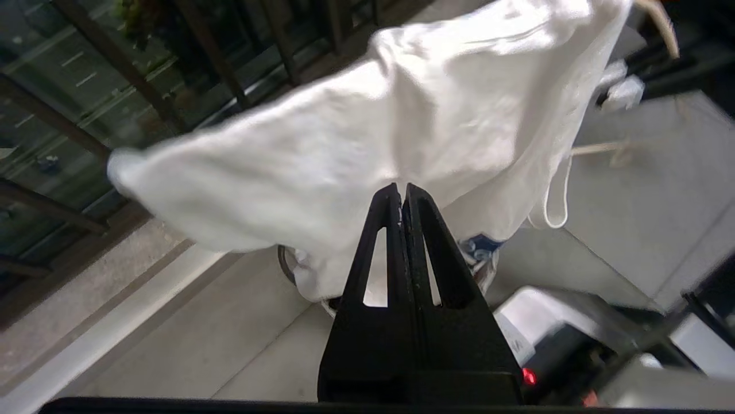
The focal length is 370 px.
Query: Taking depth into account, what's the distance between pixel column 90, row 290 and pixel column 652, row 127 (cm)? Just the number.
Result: 153.6
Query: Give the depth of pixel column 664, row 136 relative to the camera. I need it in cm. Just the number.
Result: 110.8
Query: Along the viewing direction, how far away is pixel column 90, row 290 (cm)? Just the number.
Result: 76.8
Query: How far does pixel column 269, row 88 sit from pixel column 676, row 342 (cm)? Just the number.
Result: 86.9
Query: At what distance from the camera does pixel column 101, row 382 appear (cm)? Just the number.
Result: 96.1
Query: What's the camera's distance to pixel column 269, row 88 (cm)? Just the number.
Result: 86.3
